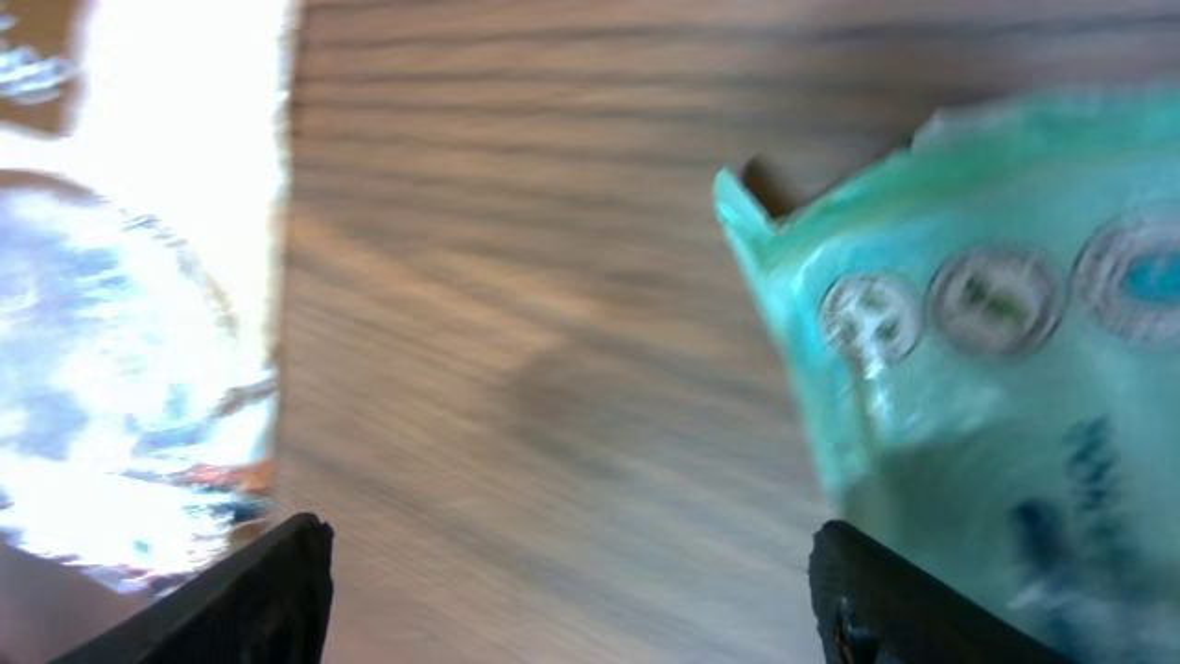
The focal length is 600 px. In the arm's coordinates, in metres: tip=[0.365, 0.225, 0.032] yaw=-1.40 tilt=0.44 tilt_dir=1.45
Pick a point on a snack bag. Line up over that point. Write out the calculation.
Snack bag: pixel (144, 82)
Spot straight below the gripper: (660, 441)
Error right in the picture ≈ -0.124 m
Error up in the picture ≈ 0.075 m
Picture right, in the arm's axes = (cos(yaw), sin(yaw)) = (cos(-1.40), sin(-1.40)) = (0.170, -0.985)
Picture up, in the arm's axes = (-sin(yaw), cos(yaw)) = (0.985, 0.170)
Move = error right * picture right + error up * picture up = -0.124 * (0.170, -0.985) + 0.075 * (0.985, 0.170) = (0.053, 0.135) m
Target = tip + move = (0.365, 0.225) + (0.053, 0.135) = (0.418, 0.360) m
Length of the move = sqrt(0.053^2 + 0.135^2) = 0.145 m
Already lined up (within 0.02 m)? 0.145 >= 0.02, so no
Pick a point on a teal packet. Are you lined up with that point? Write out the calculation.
Teal packet: pixel (965, 286)
Spot straight below the gripper: (660, 441)
Error right in the picture ≈ 0.050 m
Error up in the picture ≈ 0.040 m
Picture right, in the arm's axes = (cos(yaw), sin(yaw)) = (cos(-1.40), sin(-1.40)) = (0.170, -0.985)
Picture up, in the arm's axes = (-sin(yaw), cos(yaw)) = (0.985, 0.170)
Move = error right * picture right + error up * picture up = 0.050 * (0.170, -0.985) + 0.040 * (0.985, 0.170) = (0.048, -0.042) m
Target = tip + move = (0.365, 0.225) + (0.048, -0.042) = (0.413, 0.183) m
Length of the move = sqrt(0.048^2 + (-0.042)^2) = 0.064 m
Lined up (within 0.02 m)? 0.064 >= 0.02, so no
